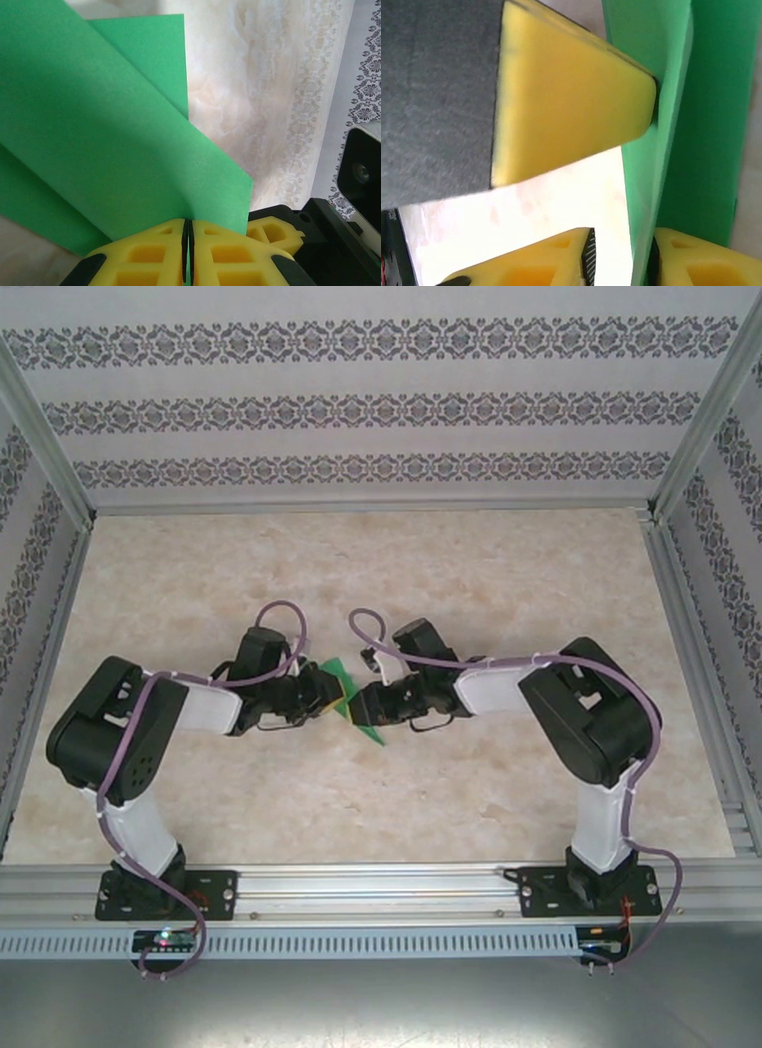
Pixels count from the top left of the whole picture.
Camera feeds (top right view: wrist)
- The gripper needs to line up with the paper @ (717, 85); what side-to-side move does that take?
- 2.5 cm to the right
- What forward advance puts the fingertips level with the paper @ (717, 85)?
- 1.1 cm
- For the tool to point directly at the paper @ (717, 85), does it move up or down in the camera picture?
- up
